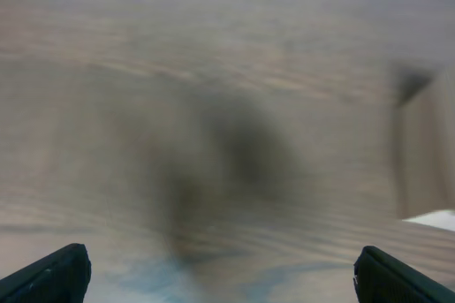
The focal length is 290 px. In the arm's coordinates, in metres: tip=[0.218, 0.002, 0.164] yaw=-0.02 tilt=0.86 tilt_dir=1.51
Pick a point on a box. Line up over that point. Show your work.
Box: pixel (443, 145)
Going straight down, the gripper lands at: (208, 272)
Gap right in the image ≈ 0.201 m
Gap up in the image ≈ 0.104 m
Image right, in the arm's axes = (cos(yaw), sin(yaw)) = (cos(-0.02), sin(-0.02)) = (1.000, -0.020)
Image up, in the arm's axes = (-sin(yaw), cos(yaw)) = (0.020, 1.000)
Move = gap right * image right + gap up * image up = 0.201 * (1.000, -0.020) + 0.104 * (0.020, 1.000) = (0.203, 0.100) m
Target = tip + move = (0.218, 0.002) + (0.203, 0.100) = (0.421, 0.102) m
Distance to move = sqrt(0.203^2 + 0.100^2) = 0.226 m
Lined up already (within 0.02 m)? 0.226 >= 0.02, so no
